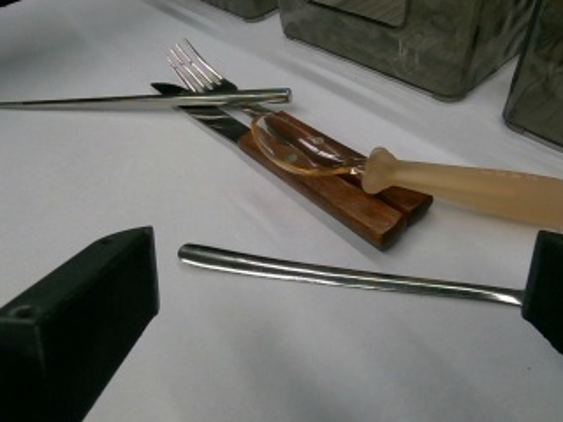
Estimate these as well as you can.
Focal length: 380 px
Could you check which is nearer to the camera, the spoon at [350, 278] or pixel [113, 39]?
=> The spoon at [350, 278].
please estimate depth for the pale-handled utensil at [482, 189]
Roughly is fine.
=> 5 in.
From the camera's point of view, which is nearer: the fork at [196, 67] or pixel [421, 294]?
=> Pixel [421, 294].
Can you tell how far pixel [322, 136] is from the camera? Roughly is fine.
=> 7 in.
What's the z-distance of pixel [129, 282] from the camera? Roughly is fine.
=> 3 in.
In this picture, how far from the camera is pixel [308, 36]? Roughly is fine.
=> 10 in.
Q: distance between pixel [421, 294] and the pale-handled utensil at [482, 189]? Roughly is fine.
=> 2 in.
